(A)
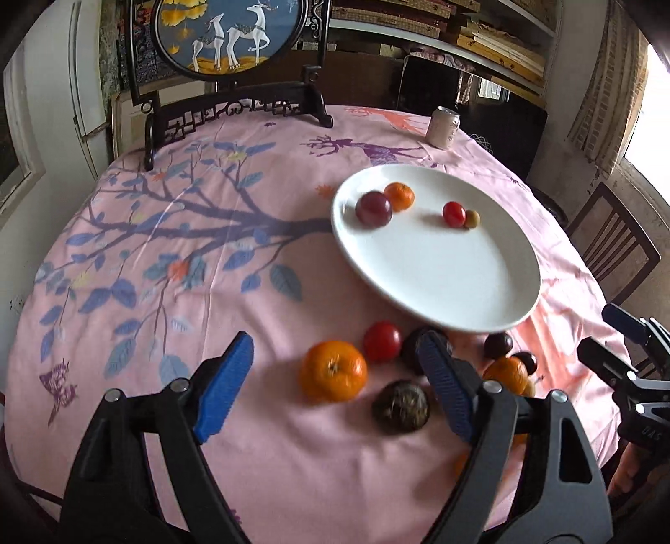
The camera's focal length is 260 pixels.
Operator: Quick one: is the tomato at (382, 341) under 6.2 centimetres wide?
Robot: yep
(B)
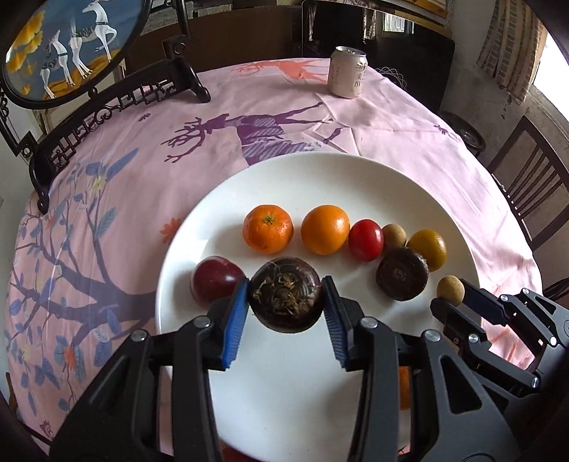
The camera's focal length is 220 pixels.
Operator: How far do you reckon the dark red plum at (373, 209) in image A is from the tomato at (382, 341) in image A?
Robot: 13.7 centimetres
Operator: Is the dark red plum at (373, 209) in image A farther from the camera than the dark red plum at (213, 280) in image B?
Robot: yep
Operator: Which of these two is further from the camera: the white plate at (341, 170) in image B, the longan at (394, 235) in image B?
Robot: the white plate
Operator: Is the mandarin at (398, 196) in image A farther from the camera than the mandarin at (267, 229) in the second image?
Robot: yep
